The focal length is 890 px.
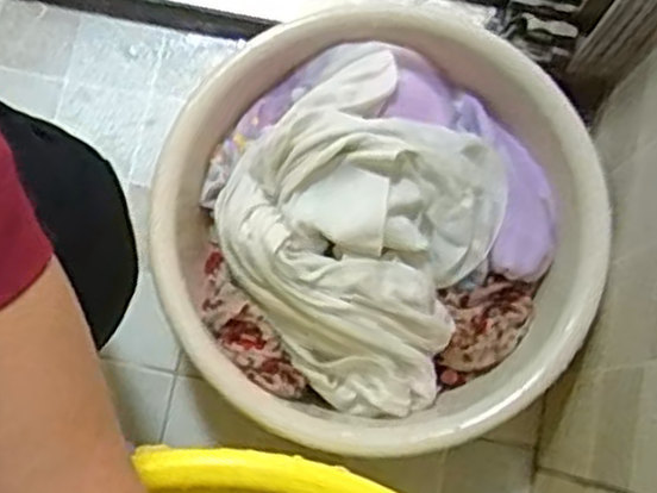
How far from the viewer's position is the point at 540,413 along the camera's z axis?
698 mm

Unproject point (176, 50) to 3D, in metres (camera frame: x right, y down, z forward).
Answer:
(-0.133, -0.171, 0.774)

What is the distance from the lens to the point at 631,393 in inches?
21.40

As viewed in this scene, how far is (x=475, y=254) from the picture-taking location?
64.5 centimetres

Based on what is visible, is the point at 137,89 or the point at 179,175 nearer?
the point at 179,175

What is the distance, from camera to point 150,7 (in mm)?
767

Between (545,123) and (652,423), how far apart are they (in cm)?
24.3

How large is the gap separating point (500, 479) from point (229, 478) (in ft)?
1.224

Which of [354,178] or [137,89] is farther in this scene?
[137,89]

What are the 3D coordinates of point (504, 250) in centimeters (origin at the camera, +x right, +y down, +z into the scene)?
(12.7, 0.3, 64.7)

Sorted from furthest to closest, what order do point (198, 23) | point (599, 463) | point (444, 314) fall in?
1. point (198, 23)
2. point (444, 314)
3. point (599, 463)

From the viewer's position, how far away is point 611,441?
565 mm

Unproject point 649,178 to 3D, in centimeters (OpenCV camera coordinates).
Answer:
(21.2, -4.5, 59.7)

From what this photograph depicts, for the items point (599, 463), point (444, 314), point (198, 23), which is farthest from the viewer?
point (198, 23)

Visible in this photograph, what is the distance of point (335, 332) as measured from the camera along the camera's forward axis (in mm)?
617

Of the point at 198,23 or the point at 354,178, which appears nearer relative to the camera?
the point at 354,178

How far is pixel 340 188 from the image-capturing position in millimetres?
604

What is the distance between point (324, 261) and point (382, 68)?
0.490ft

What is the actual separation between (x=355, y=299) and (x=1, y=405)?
357 mm

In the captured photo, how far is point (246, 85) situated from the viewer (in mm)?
673

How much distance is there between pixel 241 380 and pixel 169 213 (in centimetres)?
13.8

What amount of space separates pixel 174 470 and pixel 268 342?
229 millimetres

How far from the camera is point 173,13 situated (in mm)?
765
